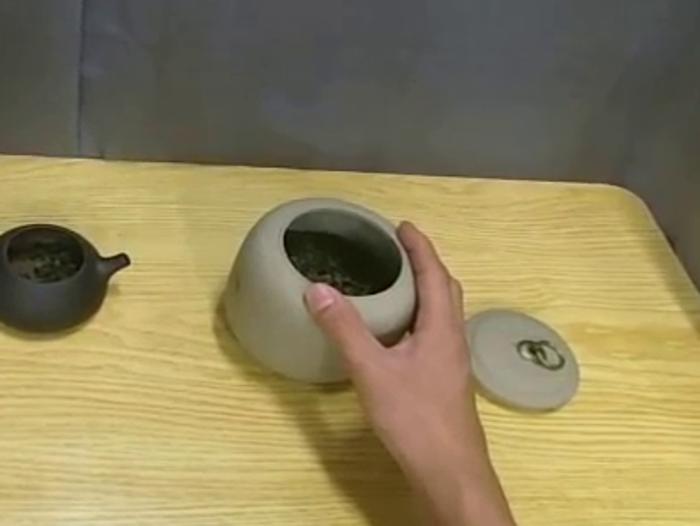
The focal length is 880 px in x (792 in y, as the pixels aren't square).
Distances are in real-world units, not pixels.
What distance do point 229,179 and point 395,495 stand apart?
0.913ft

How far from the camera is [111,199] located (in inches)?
25.86

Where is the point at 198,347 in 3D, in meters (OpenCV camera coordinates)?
(-0.102, 0.065, 0.616)

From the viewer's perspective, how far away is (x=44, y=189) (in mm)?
652

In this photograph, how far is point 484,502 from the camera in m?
0.509

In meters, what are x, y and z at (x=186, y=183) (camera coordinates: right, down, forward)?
(-0.125, -0.067, 0.691)

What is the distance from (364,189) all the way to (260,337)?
212mm

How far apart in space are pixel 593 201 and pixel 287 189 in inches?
10.21

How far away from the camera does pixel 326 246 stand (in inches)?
25.24

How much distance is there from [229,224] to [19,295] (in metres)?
0.181

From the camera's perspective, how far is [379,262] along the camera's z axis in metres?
0.662

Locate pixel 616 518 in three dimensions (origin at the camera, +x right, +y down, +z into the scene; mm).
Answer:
(156, 171, 640)

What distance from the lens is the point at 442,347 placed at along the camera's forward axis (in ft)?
1.786

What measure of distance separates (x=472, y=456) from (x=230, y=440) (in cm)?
14.9

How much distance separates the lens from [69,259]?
604mm

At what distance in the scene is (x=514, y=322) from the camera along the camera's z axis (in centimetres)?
68.1

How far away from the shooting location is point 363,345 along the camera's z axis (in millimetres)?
535
